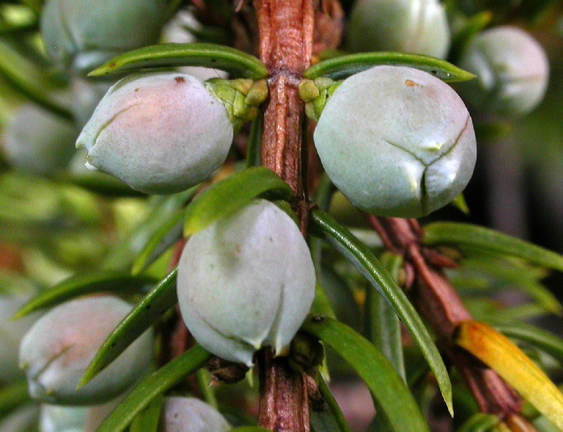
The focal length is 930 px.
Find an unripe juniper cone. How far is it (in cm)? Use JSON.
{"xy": [246, 282], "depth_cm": 4.2}
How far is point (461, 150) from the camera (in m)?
0.044
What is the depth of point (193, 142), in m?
0.045
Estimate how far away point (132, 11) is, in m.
0.065
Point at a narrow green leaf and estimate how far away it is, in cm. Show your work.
Location: (385, 288)
Edges: (318, 209), (451, 413)
Size in the image = √((451 - 318)² + (413 - 209)²) = 244 px
Real size ≈ 1.2 cm
Distance = focal length × real size / size in the image = 930 × 1.2 / 244 = 4.6 cm
